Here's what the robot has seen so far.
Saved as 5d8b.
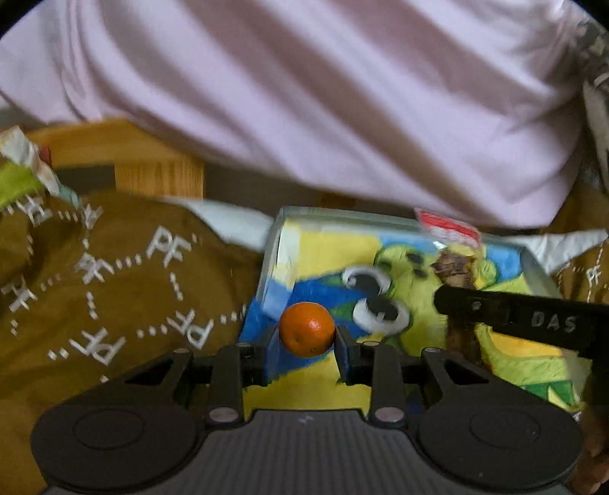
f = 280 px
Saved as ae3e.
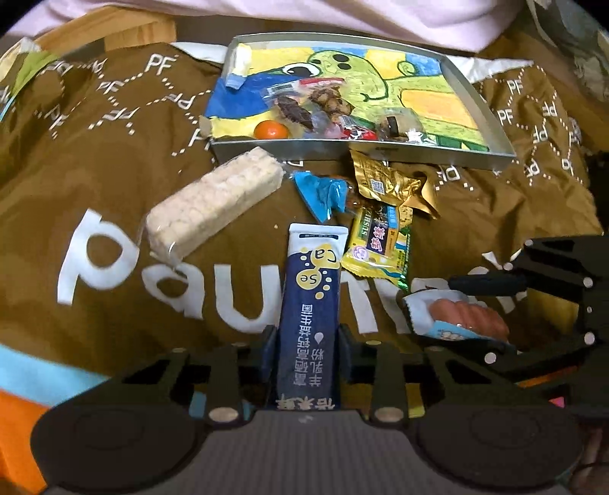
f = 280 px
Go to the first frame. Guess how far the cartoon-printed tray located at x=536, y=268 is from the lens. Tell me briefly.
It's 289mm away.

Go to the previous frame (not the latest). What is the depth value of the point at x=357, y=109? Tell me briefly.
That's 253mm.

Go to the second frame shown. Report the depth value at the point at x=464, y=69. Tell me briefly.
Roughly 377mm.

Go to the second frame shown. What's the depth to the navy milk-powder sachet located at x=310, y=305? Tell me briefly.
Its depth is about 158mm.

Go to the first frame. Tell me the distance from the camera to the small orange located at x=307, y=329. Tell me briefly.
Approximately 138mm.

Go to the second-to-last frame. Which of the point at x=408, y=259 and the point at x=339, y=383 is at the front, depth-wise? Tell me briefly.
It's the point at x=339, y=383.

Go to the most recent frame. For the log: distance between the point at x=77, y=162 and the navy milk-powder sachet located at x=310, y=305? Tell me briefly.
It's about 215mm.

